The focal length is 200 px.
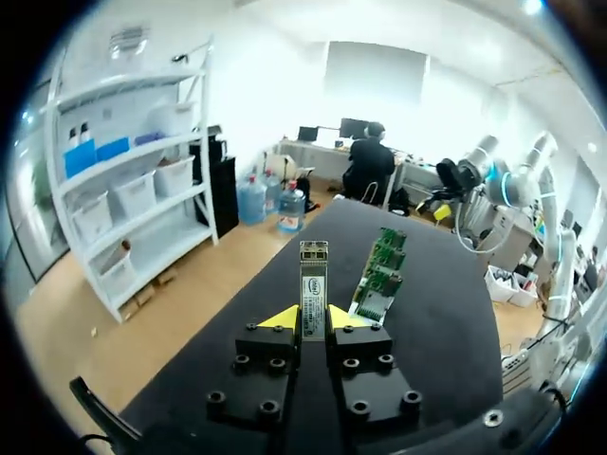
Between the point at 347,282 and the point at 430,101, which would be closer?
the point at 347,282

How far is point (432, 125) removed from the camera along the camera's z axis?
2.256 m

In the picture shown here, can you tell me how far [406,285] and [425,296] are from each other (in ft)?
0.203

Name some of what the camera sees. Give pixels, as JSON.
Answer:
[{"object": "module", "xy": [313, 275]}]

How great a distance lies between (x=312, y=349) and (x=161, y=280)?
1.408 meters

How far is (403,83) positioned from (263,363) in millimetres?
3343

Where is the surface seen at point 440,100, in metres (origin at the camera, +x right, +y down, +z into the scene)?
(1.872, -1.922, 2.007)

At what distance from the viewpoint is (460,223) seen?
237.3cm

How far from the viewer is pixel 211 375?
0.238 meters

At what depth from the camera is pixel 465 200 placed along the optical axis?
39.1cm

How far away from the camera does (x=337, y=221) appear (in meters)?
0.736

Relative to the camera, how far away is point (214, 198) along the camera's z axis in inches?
62.17

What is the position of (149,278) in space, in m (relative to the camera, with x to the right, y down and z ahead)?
(-1.151, 0.327, 1.026)

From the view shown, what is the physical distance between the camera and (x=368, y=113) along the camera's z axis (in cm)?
261.2

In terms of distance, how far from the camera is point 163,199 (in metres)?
1.079

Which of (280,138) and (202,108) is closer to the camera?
(202,108)

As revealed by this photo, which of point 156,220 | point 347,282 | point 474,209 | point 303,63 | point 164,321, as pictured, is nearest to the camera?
point 347,282

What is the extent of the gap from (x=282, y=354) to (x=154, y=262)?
1591 millimetres
